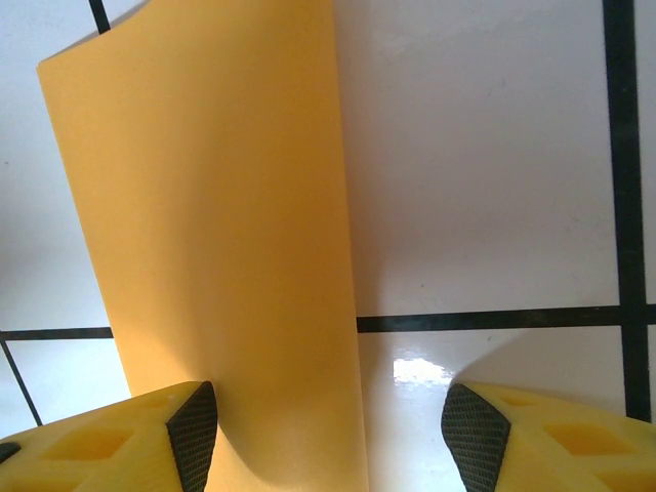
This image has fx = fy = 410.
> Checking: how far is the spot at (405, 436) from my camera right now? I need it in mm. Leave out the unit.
98
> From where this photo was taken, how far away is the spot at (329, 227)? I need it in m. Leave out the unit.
0.08
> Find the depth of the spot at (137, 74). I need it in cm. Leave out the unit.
9
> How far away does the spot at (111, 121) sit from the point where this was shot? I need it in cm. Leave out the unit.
10
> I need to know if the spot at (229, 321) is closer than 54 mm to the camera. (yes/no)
no
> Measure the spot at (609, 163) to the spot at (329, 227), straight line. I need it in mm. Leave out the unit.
51
